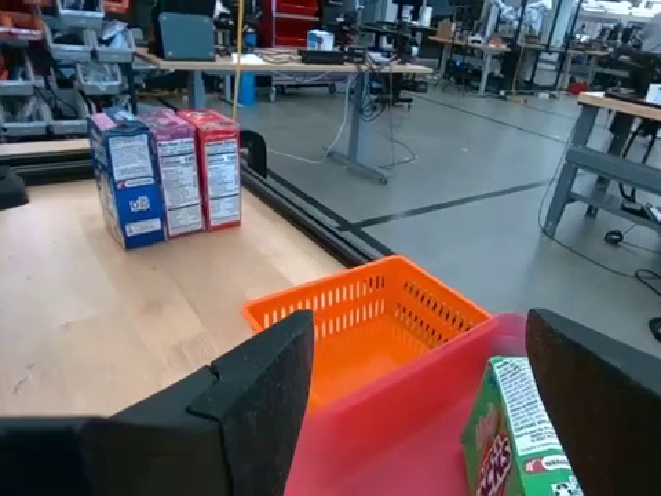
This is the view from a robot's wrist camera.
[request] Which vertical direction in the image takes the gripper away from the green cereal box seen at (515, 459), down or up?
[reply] up
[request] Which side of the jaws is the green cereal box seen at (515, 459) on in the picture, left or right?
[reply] right
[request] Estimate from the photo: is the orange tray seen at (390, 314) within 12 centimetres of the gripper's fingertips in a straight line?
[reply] no
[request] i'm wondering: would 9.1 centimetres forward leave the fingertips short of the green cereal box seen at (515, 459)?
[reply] no
